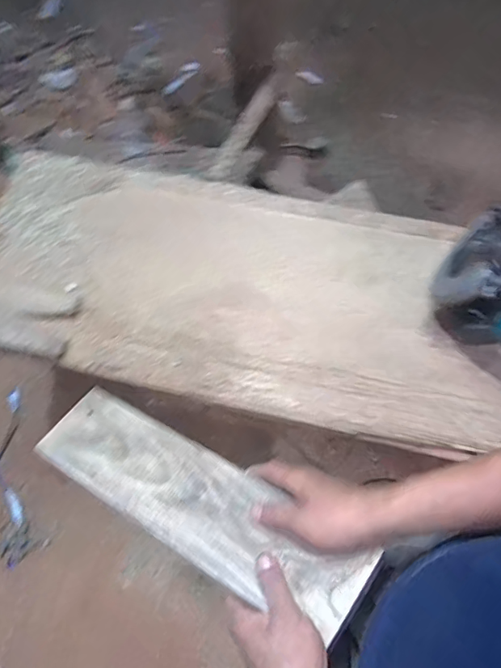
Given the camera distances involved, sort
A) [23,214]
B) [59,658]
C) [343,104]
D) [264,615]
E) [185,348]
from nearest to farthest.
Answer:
[264,615] → [185,348] → [23,214] → [59,658] → [343,104]

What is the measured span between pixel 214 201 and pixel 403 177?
1154 millimetres

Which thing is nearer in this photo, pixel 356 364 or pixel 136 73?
pixel 356 364

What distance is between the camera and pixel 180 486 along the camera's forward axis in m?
0.578

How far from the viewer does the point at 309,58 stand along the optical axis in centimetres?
203.3

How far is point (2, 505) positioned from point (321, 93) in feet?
5.961

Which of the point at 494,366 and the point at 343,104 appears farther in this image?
the point at 343,104

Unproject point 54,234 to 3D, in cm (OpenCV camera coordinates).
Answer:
(-38.0, -19.2, 100.1)

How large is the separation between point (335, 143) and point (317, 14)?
0.507 m

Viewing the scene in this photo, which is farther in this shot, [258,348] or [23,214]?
[23,214]

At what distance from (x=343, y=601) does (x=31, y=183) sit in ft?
3.253

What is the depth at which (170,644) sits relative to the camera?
51.89 inches

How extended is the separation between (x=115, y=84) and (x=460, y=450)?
1855mm

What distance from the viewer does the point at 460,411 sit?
84.3 cm

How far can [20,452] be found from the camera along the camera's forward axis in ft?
4.845

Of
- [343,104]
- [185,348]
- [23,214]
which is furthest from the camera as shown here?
[343,104]

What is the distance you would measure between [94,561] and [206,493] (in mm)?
1065

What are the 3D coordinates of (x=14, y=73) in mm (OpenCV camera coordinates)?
(-914, -1011, 2001)

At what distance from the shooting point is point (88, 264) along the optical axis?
97.5 centimetres

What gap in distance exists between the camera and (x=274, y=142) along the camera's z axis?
1891mm

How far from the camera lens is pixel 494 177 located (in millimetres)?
1861

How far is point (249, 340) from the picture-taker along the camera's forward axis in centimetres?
91.9

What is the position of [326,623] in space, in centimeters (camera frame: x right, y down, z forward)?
(6.7, 25.5, 45.6)
